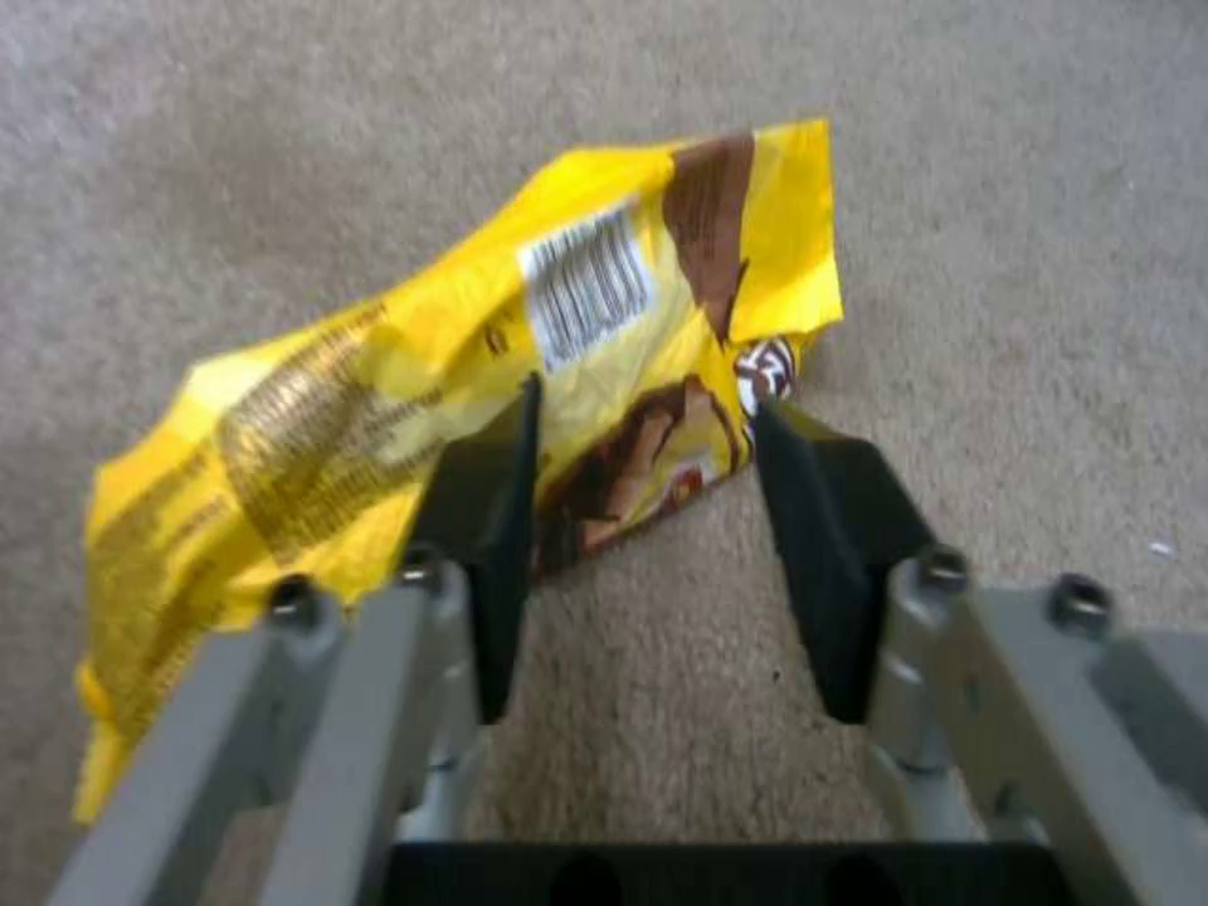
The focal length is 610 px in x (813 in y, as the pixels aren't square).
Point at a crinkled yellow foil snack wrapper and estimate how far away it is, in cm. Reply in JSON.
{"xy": [661, 278], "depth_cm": 14.5}
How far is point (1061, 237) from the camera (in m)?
0.227
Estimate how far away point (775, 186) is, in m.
0.152
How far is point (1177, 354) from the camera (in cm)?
20.4
